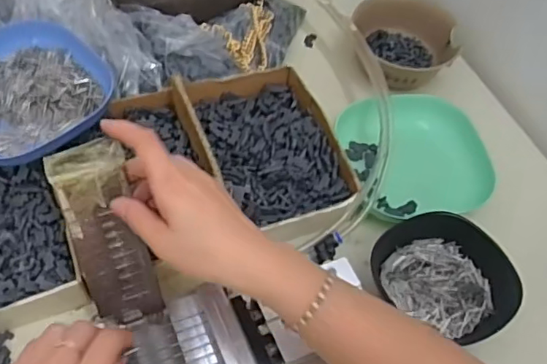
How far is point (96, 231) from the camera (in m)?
0.406
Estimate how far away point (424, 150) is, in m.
0.506
